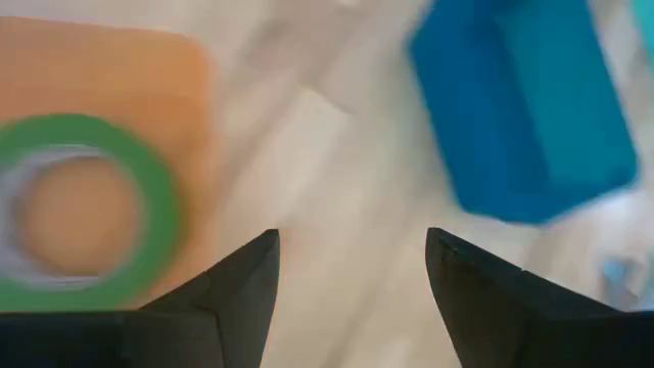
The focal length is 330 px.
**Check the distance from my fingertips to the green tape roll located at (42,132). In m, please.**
approx. 0.196 m

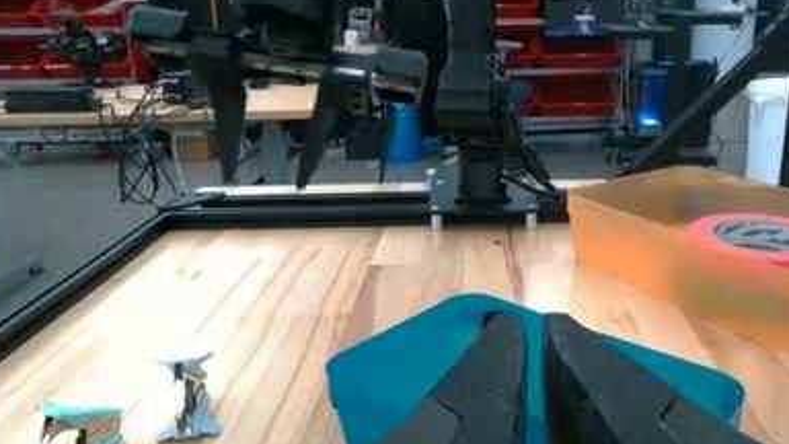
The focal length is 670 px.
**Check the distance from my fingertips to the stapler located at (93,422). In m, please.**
approx. 0.394 m

